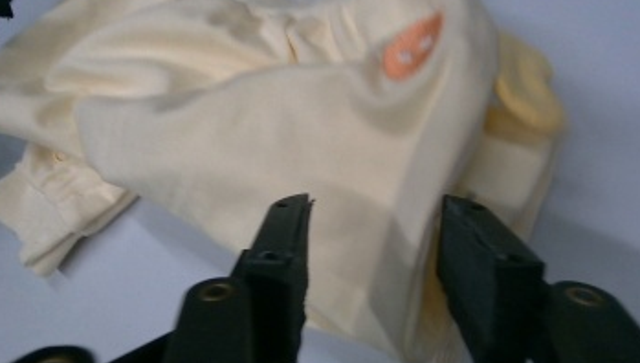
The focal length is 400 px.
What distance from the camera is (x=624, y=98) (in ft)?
0.492

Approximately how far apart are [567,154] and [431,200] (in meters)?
0.089

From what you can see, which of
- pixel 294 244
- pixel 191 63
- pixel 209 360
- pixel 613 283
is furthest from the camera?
pixel 191 63

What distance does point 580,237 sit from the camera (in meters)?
0.137

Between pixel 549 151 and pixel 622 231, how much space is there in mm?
38

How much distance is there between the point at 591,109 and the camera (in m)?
0.153

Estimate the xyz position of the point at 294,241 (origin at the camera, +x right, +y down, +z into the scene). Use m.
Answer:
(-0.005, 0.012, 0.079)

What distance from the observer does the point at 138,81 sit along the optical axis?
0.219m

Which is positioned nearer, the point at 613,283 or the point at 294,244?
the point at 294,244

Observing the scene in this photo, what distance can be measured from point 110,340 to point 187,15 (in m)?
0.177

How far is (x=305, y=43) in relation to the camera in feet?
0.633

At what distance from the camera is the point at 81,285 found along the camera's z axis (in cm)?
23.5

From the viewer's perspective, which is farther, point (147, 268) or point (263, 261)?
point (147, 268)

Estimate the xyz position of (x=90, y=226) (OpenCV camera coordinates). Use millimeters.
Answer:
(-134, 26, 236)

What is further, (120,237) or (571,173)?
(120,237)

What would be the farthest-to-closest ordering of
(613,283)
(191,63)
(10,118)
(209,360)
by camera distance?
1. (10,118)
2. (191,63)
3. (613,283)
4. (209,360)

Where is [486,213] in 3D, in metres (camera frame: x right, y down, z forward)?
(0.036, 0.007, 0.085)

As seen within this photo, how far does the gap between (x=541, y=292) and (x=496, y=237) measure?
13 millimetres

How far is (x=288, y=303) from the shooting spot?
0.230 ft

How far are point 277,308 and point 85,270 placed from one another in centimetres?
21.6

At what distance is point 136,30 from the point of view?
0.759ft

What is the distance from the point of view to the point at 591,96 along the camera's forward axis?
0.510 ft
